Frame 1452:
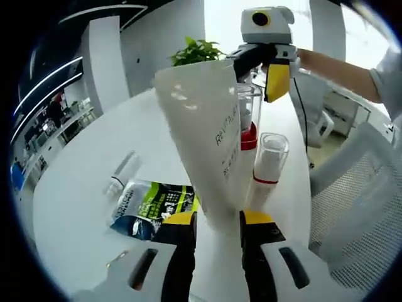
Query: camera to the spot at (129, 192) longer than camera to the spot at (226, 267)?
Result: Yes.
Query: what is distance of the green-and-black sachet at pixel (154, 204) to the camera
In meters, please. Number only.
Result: 0.196
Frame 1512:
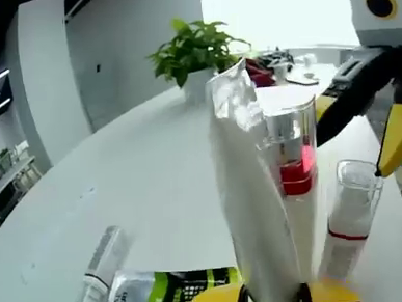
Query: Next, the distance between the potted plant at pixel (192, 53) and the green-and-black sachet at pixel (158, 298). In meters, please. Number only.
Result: 0.784
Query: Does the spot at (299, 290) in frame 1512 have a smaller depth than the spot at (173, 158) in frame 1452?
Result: Yes.
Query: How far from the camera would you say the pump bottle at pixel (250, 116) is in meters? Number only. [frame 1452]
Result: 0.106
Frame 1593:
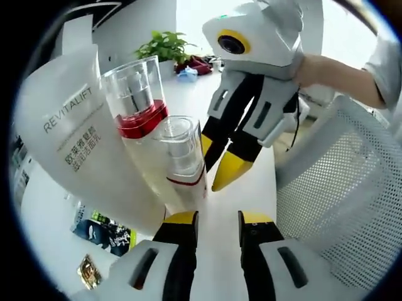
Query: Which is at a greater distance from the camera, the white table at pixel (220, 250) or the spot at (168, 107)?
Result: spot at (168, 107)
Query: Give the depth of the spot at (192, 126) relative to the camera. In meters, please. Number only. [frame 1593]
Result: 0.079
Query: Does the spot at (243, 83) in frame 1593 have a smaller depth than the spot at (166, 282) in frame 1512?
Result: Yes.
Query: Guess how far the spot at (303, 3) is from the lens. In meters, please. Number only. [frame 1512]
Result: 1.711
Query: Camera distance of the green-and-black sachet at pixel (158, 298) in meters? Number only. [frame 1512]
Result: 0.188
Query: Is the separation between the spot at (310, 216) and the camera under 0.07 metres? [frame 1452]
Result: No.
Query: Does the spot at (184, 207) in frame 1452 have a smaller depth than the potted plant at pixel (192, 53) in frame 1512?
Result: Yes.
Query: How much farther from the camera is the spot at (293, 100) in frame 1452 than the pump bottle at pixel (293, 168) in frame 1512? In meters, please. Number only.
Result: 0.951
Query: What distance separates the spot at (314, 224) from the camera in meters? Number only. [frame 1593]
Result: 0.123
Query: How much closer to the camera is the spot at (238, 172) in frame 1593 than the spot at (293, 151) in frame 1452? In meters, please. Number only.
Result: 0.163
